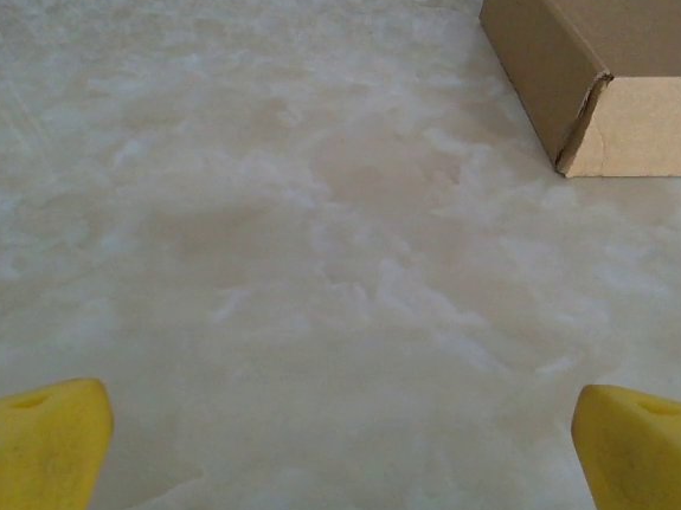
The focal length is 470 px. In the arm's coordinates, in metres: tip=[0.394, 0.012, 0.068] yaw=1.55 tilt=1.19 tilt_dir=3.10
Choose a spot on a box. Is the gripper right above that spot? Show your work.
Box: at (608, 37)
Spot straight below the gripper: (331, 482)
Error right in the image ≈ 0.118 m
Error up in the image ≈ 0.166 m
Image right, in the arm's axes = (cos(yaw), sin(yaw)) = (cos(1.55), sin(1.55)) = (0.021, 1.000)
Image up, in the arm's axes = (-sin(yaw), cos(yaw)) = (-1.000, 0.021)
Move = error right × image right + error up × image up = 0.118 × (0.021, 1.000) + 0.166 × (-1.000, 0.021) = (-0.164, 0.121) m
New position = tip + move = (0.394, 0.012) + (-0.164, 0.121) = (0.230, 0.133) m
Length of the move = √((-0.164)² + 0.121²) = 0.204 m
Lined up (within 0.02 m)? 0.204 ≥ 0.02, so no
